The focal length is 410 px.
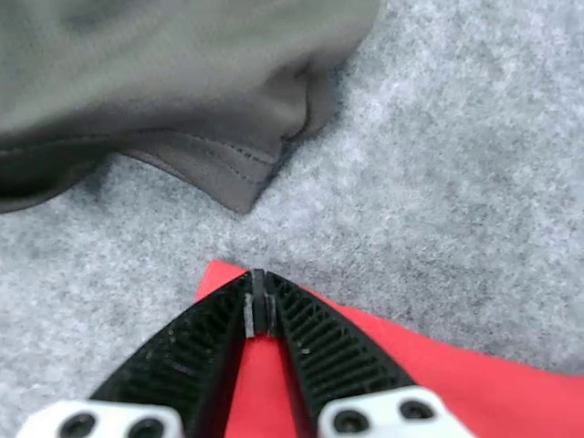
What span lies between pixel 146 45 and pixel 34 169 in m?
0.04

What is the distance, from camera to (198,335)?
98 mm

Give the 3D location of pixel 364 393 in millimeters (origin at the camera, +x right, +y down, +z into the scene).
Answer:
(16, 35, 81)

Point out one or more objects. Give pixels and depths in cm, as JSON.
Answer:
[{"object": "dark grey garment", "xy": [137, 82], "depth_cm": 9.1}]

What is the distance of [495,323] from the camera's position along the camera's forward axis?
0.15m

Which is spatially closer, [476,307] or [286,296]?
[286,296]

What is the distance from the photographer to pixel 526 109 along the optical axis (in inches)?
5.50

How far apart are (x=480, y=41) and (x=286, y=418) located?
136mm

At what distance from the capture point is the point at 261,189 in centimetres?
13.4

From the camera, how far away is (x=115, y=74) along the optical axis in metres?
0.09

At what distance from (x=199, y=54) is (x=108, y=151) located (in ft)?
0.16

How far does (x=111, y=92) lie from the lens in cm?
9.0

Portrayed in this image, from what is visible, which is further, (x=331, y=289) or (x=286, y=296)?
(x=331, y=289)

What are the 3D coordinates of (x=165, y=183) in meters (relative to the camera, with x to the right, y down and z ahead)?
(-0.037, -0.009, 0.132)

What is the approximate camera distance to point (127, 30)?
0.09m

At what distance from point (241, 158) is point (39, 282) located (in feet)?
0.24

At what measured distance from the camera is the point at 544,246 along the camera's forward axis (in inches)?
5.68
